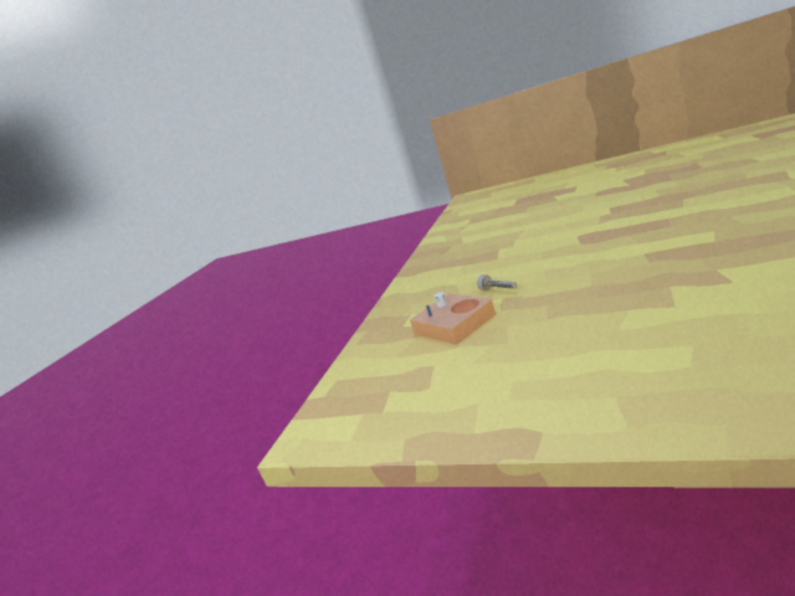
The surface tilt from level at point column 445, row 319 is 0 degrees.
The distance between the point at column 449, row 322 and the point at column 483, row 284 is 12.8 centimetres.
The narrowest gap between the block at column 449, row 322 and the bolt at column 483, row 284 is 4.8 centimetres.
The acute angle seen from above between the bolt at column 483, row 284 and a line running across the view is 48 degrees.
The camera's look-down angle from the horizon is 21 degrees.
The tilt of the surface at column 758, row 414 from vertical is 90 degrees.
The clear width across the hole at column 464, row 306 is 4.0 centimetres.
